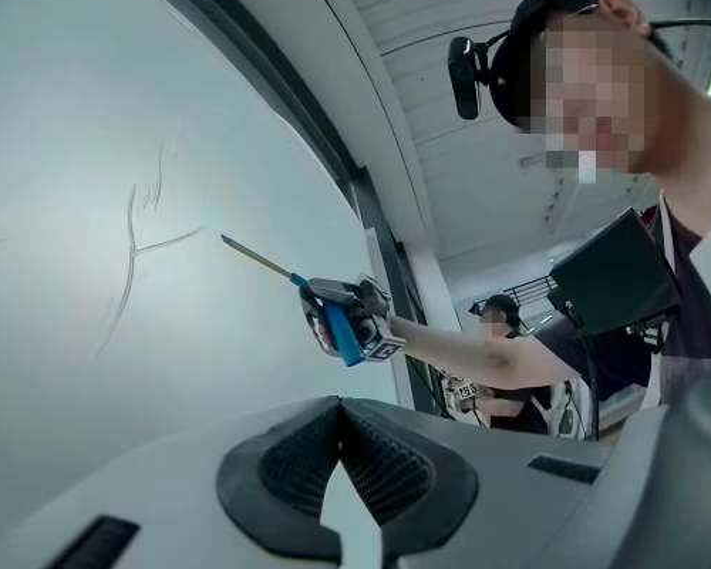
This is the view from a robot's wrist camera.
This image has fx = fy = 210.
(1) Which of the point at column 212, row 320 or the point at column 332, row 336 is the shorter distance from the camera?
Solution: the point at column 212, row 320
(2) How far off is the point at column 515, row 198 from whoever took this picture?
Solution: 198.3 centimeters
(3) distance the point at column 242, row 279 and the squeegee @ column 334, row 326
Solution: 15.1 centimeters
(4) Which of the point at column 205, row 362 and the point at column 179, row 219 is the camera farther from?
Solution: the point at column 179, row 219
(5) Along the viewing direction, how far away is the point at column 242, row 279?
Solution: 28.7 centimeters
